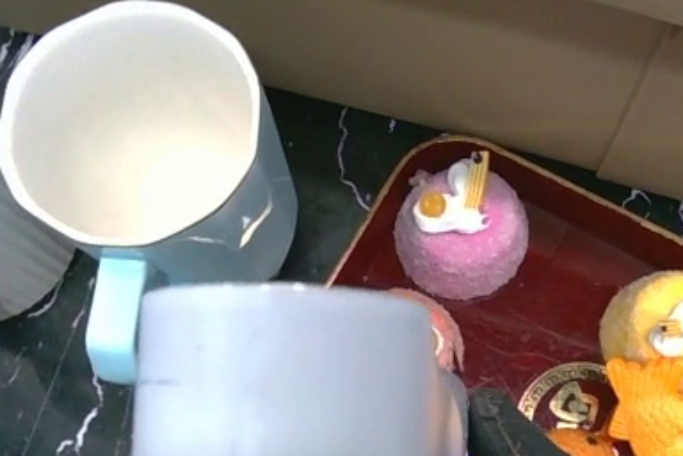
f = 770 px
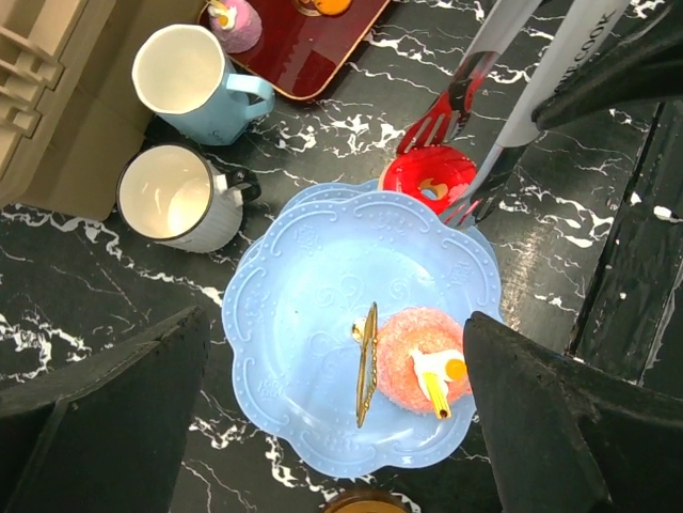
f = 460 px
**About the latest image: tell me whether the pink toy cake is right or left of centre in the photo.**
Left.

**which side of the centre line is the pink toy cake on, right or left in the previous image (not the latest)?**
Right.

